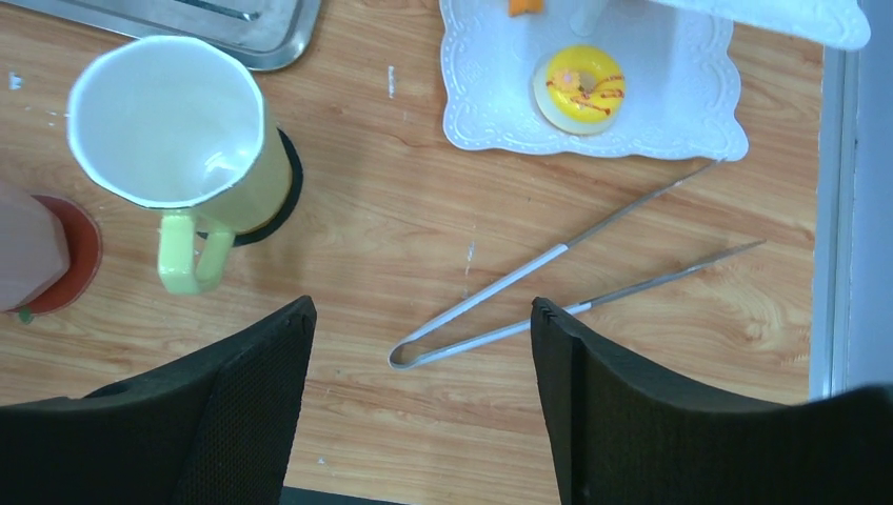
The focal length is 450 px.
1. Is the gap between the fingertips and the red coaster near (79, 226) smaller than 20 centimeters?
No
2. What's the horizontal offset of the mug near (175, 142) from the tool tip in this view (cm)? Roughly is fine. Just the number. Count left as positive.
15
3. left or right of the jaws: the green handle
left
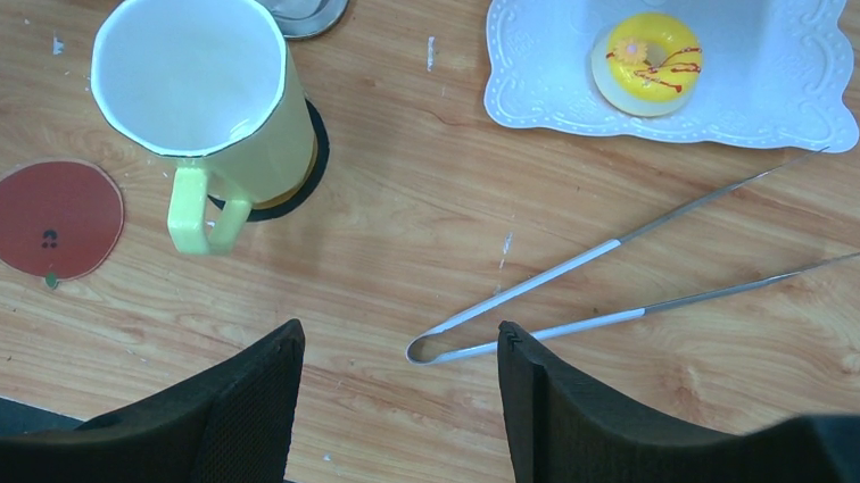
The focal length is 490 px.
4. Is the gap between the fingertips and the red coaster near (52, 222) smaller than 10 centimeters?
No
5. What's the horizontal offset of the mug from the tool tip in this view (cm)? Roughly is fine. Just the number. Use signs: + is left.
12
